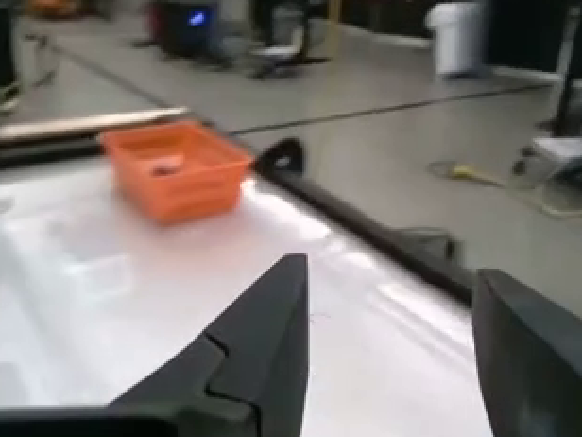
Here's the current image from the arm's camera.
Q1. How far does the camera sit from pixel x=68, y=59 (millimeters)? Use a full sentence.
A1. Seen from the camera, pixel x=68, y=59 lies at a depth of 3596 mm.

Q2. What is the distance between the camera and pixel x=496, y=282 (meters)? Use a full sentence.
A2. Pixel x=496, y=282 has a depth from the camera of 0.093 m.

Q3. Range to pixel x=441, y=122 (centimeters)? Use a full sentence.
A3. From where the picture was taken, pixel x=441, y=122 is about 326.9 cm away.

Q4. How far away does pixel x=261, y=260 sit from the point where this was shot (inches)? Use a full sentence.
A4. The range from the camera to pixel x=261, y=260 is 22.0 in.

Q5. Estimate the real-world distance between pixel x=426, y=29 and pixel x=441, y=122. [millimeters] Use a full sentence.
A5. The direct distance between pixel x=426, y=29 and pixel x=441, y=122 works out to 1201 mm.

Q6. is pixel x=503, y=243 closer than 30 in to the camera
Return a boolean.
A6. False

